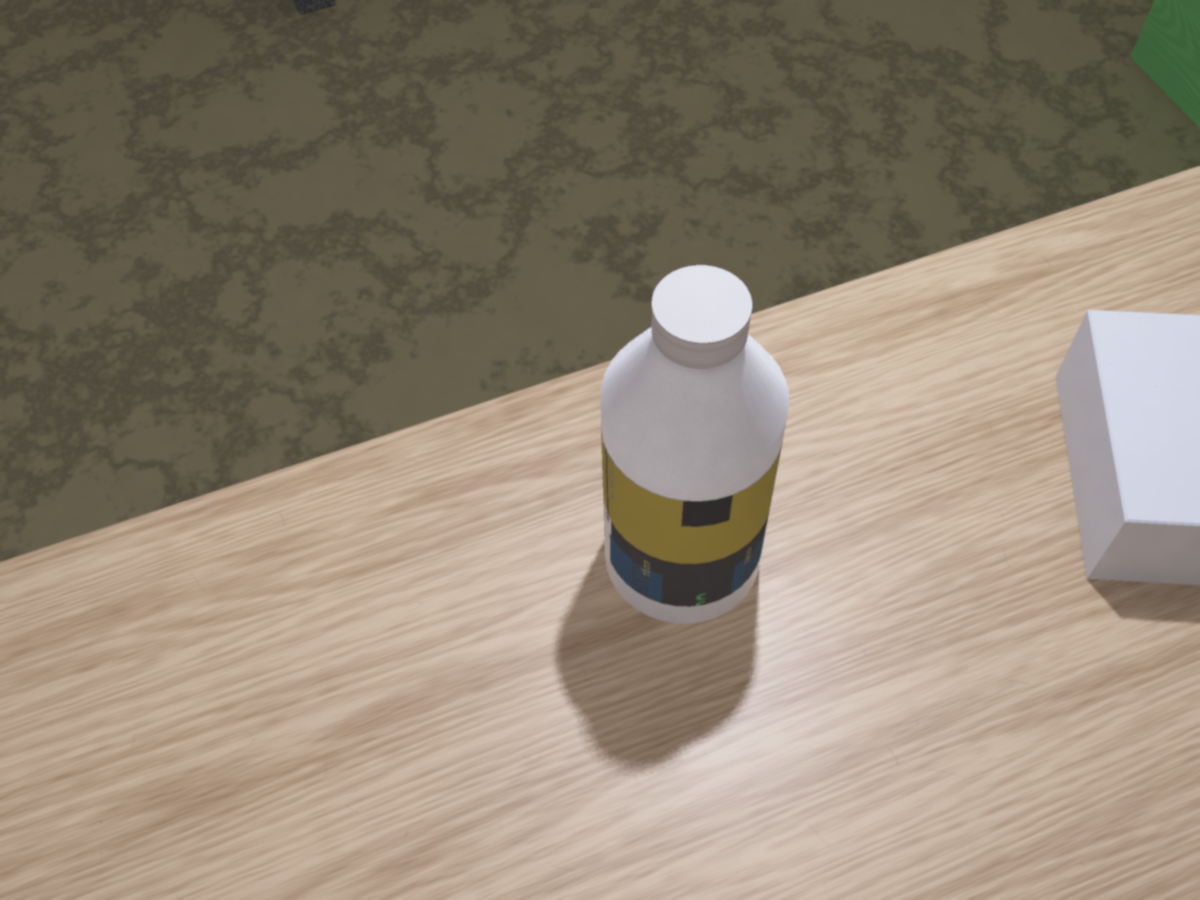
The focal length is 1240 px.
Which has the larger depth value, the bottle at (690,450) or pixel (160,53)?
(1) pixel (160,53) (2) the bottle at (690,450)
1

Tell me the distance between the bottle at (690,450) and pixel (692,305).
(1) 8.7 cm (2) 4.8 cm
2

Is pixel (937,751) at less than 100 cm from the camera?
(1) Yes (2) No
1

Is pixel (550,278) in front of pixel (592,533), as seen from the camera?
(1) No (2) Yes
1

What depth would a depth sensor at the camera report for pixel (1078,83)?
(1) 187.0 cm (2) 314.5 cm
1

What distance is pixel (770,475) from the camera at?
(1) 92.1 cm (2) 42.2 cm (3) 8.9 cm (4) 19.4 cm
2

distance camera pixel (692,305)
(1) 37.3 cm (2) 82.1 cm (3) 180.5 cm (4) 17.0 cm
1

